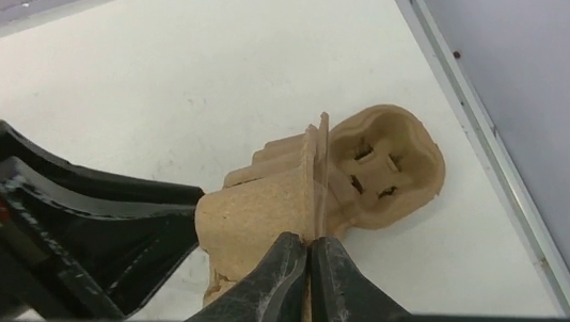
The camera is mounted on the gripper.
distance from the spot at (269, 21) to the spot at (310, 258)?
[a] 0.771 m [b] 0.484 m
[b] 0.484 m

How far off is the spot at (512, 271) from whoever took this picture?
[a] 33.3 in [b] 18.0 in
[b] 18.0 in

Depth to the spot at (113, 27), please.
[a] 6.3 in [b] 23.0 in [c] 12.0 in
[b] 23.0 in

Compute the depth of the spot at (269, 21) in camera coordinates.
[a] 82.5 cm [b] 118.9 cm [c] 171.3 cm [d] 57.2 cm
[d] 57.2 cm

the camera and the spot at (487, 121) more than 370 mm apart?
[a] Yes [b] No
[a] Yes

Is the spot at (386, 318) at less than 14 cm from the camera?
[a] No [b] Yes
[b] Yes

